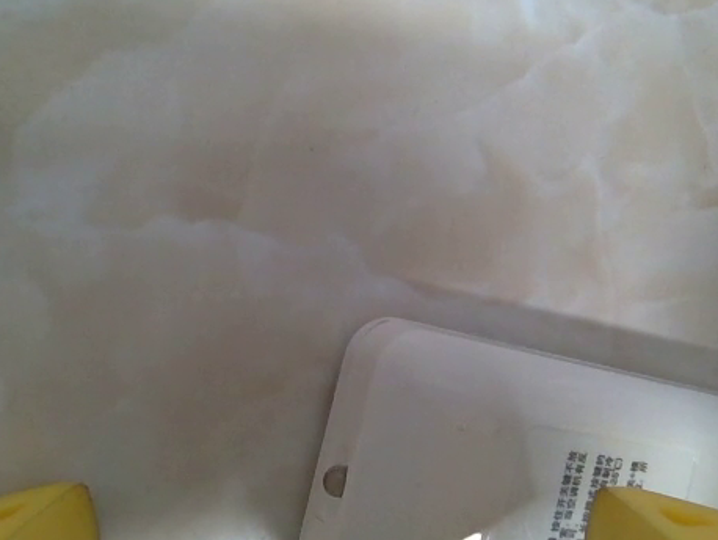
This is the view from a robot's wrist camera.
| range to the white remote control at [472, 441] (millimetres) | 98 |
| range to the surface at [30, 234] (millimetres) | 87 |
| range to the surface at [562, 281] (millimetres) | 124 |
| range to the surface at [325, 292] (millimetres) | 105 |
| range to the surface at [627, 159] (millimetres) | 129 |
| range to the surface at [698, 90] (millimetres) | 136 |
